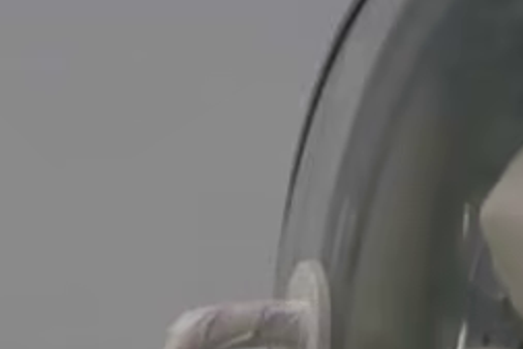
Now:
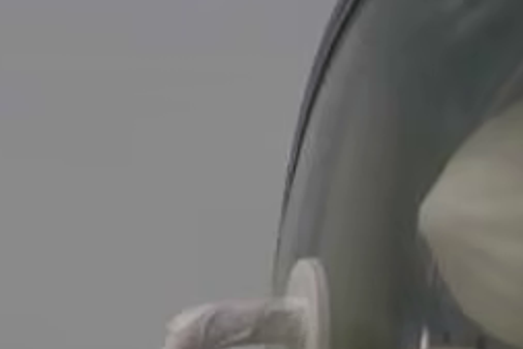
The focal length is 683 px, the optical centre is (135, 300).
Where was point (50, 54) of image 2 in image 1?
[84, 45]
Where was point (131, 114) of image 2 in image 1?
[162, 108]
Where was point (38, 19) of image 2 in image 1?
[73, 9]
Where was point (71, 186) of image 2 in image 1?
[99, 177]
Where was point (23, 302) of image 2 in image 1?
[48, 289]
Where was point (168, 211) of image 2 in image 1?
[195, 206]
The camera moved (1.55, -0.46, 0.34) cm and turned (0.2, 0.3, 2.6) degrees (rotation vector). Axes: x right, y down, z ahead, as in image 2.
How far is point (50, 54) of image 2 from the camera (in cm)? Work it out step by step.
Same point in image 1: (84, 45)
Lens distortion: small
Corrected for the turn = (84, 45) rotated by (-0.2, -0.3, -2.6) degrees = (69, 50)
Shift in x = 69 − 50 = 19 px
Pixels from centre = 69 − 135 = -66 px
Depth = (focal length × move right − pixels from centre × move ahead) / shift = (683 × 1.55 − (-66) × 0.34) / 19 = (1058.65 − (-22.44)) / 19 = 1081.09 / 19 = 56.9 cm
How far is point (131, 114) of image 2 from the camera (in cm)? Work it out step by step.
Same point in image 1: (162, 108)
Lens distortion: small
Corrected for the turn = (162, 108) rotated by (-0.2, -0.3, -2.6) degrees = (150, 110)
Shift in x = 150 − 131 = 19 px
Pixels from centre = 150 − 135 = 15 px
Depth = (focal length × move right − pixels from centre × move ahead) / shift = (683 × 1.55 − 15 × 0.34) / 19 = (1058.65 − 5.1) / 19 = 1053.55 / 19 = 55.4 cm
